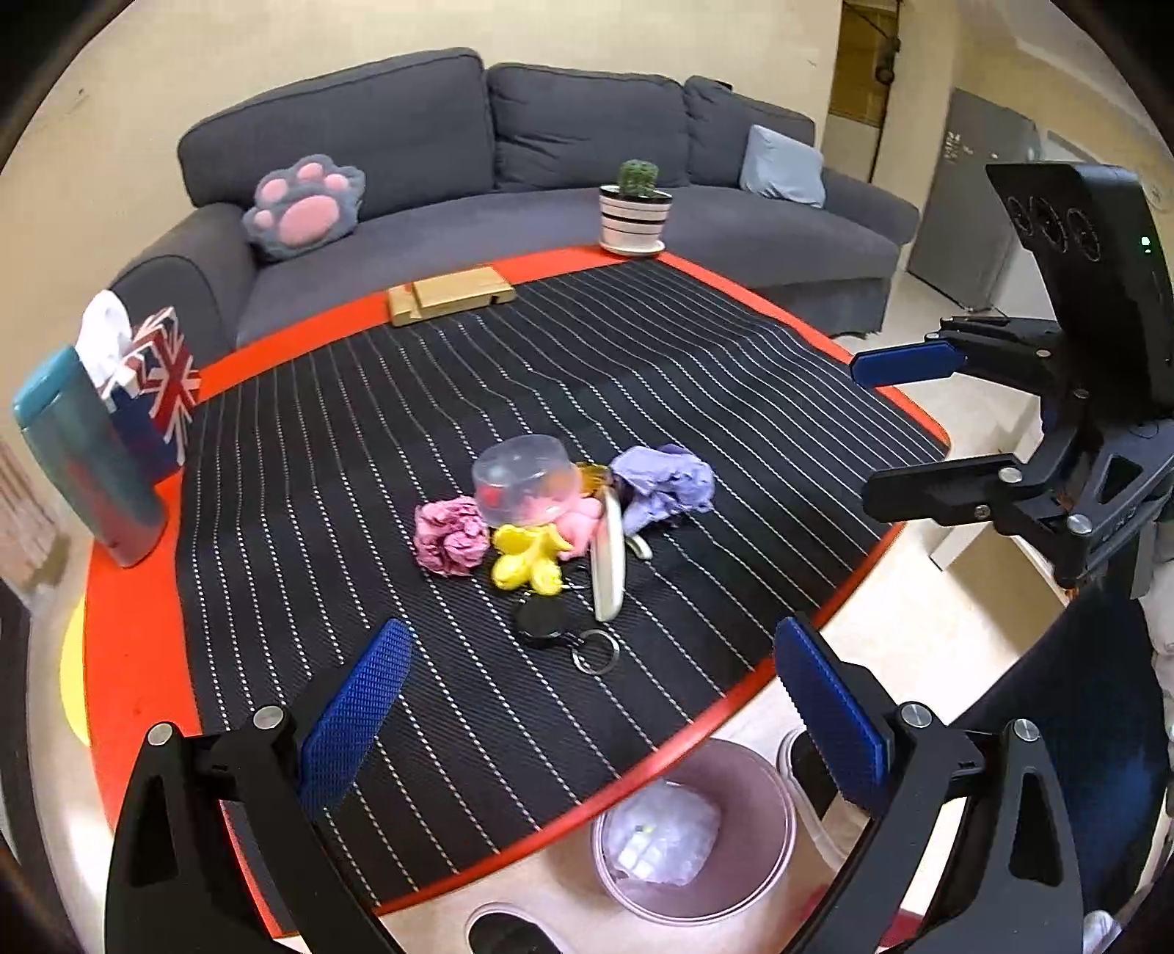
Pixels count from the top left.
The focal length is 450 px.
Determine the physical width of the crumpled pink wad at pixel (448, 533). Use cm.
3.7cm
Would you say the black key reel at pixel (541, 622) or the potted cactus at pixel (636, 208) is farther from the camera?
the potted cactus
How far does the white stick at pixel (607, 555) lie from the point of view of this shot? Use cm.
21.1cm
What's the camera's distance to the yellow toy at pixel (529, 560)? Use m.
0.209m
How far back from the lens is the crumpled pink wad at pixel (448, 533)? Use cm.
20.2cm
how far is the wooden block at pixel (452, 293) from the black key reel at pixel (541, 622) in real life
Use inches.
14.0in
